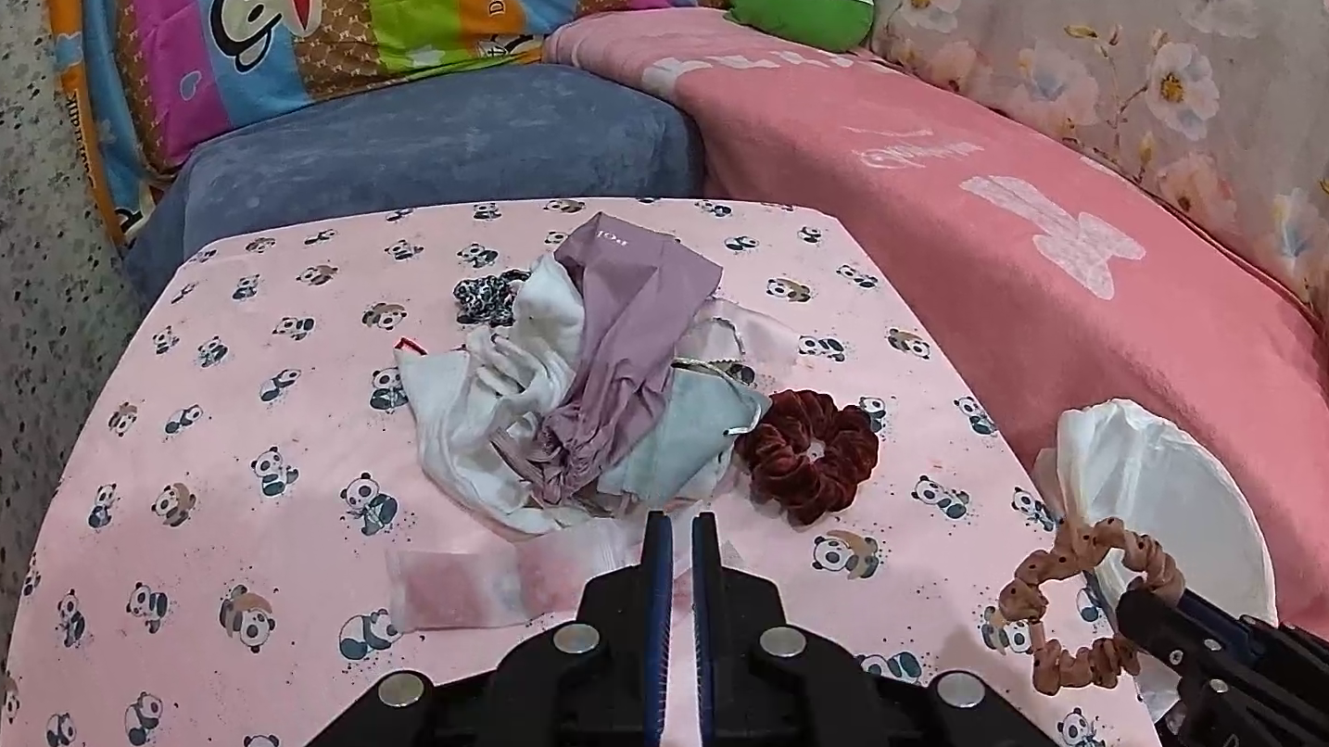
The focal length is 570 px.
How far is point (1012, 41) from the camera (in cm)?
85.5
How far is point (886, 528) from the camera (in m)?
0.283
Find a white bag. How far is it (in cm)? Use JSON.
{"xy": [1129, 464], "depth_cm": 37.8}
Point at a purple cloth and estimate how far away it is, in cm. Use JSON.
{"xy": [639, 280], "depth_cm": 25.3}
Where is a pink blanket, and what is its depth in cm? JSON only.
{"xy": [1052, 280], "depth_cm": 45.3}
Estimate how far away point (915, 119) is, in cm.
74.7
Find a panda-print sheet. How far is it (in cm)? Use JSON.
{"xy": [234, 536], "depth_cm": 22.1}
